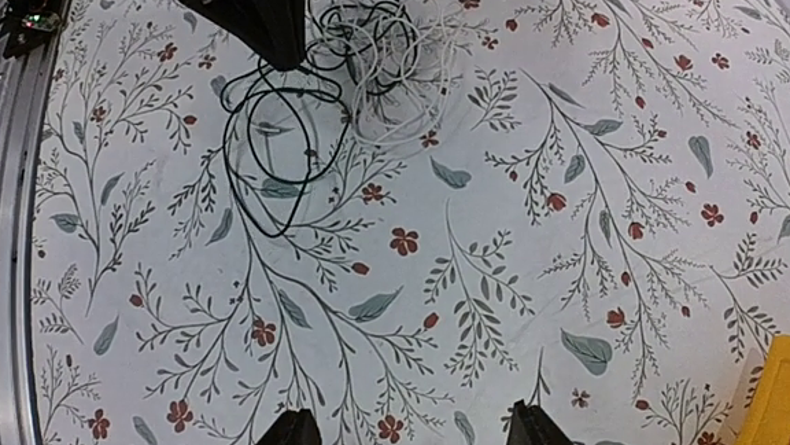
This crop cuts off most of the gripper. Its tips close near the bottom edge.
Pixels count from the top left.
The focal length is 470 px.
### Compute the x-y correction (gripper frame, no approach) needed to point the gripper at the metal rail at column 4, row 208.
left 334 mm, down 50 mm

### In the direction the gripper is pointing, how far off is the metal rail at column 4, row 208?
198 mm

